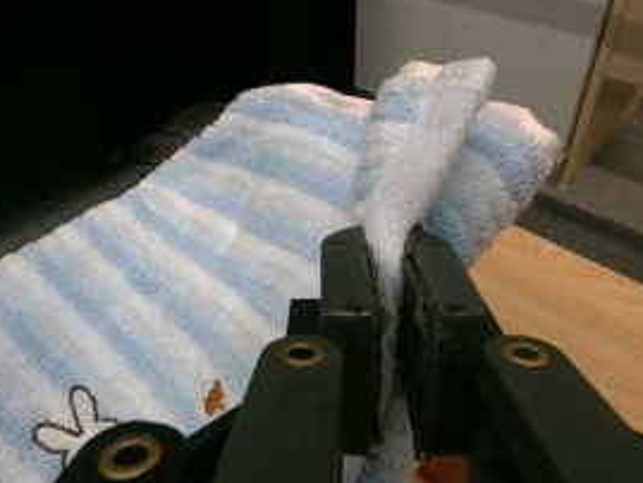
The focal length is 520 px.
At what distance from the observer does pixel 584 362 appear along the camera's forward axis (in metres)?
0.34

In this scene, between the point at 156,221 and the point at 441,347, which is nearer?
the point at 441,347

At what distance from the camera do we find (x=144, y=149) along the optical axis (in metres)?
1.64

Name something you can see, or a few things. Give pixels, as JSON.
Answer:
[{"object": "towel", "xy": [405, 147]}]

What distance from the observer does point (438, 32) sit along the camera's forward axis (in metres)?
1.35

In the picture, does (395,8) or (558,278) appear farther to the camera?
(395,8)

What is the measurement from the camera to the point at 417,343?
0.09 metres

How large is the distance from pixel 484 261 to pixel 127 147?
137.8 cm

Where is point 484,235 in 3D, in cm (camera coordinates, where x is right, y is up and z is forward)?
(4.1, 0.1, 12.9)

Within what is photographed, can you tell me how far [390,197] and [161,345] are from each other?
80 millimetres

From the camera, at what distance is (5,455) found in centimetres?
12.4

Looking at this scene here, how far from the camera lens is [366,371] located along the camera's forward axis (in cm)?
7.9

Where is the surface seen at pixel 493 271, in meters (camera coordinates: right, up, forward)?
(0.134, -0.023, 0.401)

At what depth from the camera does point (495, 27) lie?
4.130 ft

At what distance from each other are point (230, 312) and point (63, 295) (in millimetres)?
56

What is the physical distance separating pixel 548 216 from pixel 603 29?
0.45 metres

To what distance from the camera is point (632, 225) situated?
1258 millimetres

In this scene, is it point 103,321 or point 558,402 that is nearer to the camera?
point 558,402
